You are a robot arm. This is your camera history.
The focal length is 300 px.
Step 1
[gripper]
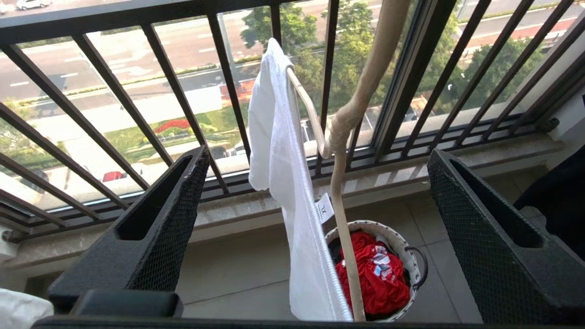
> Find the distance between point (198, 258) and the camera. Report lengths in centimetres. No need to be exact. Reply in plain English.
Close to 116 centimetres.
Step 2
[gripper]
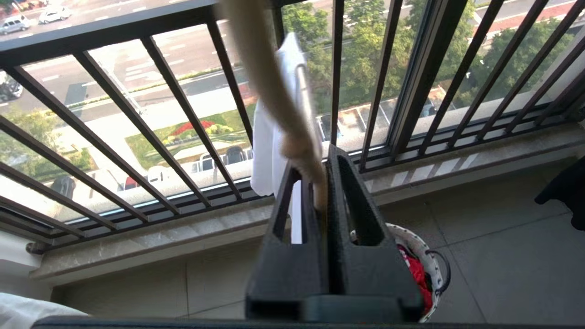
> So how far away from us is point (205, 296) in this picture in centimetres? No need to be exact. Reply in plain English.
It's about 112 centimetres away.
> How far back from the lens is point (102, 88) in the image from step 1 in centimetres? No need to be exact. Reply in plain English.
Its depth is about 61 centimetres.
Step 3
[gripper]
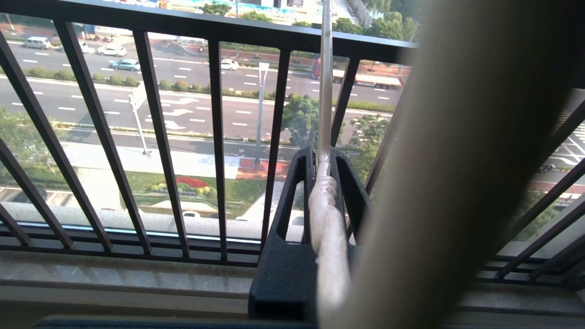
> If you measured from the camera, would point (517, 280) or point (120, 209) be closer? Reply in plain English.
I'd say point (120, 209).
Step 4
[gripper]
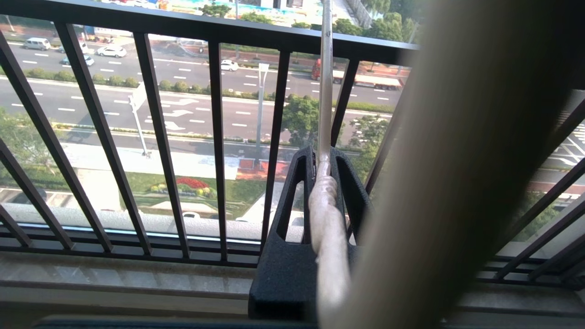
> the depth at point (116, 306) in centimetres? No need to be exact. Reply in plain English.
I'd estimate 86 centimetres.
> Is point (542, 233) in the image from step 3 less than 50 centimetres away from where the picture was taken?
no
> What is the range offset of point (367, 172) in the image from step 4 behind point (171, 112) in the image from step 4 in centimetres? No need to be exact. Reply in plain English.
About 12 centimetres further away.
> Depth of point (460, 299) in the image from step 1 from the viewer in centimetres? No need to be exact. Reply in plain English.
Around 116 centimetres.
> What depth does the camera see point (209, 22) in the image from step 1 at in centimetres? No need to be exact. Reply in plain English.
Depth: 53 centimetres.
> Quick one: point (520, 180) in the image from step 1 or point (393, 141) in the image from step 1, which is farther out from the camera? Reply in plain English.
I'd go with point (520, 180) in the image from step 1.
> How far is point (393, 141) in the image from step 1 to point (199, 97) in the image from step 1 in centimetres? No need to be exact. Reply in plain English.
Somewhere around 69 centimetres.
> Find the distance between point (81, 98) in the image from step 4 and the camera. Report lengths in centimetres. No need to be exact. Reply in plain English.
54 centimetres or so.
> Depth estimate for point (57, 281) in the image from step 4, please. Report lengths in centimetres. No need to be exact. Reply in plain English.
Estimated at 78 centimetres.
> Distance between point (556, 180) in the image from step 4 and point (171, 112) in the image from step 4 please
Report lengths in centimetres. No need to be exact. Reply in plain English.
Estimated: 89 centimetres.
